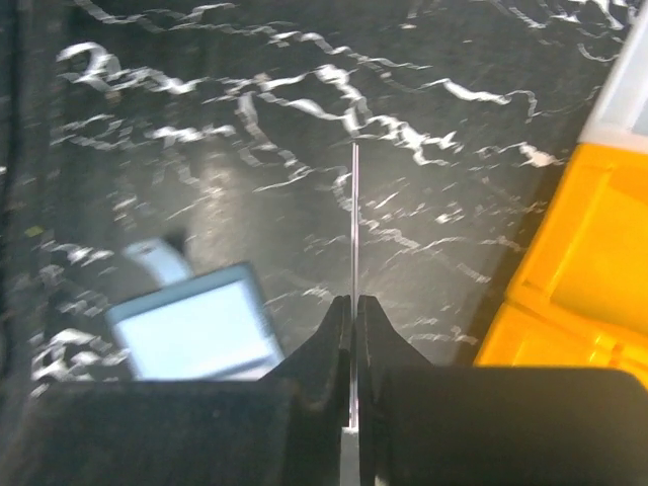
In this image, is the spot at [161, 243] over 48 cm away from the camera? No.
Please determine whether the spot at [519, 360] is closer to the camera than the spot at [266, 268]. Yes.
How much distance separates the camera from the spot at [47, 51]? 31.8 cm.
